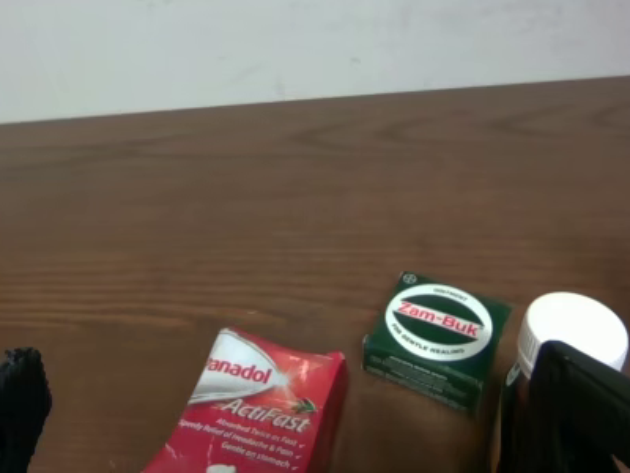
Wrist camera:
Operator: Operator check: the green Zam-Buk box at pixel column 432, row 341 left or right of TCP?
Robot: right
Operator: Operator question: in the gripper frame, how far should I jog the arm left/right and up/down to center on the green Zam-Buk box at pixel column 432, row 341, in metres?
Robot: 0.083m to the right, 0.116m down
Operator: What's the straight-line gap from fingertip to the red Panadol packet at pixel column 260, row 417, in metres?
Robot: about 0.150m
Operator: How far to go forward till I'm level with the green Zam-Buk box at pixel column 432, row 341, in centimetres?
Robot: about 13.4cm
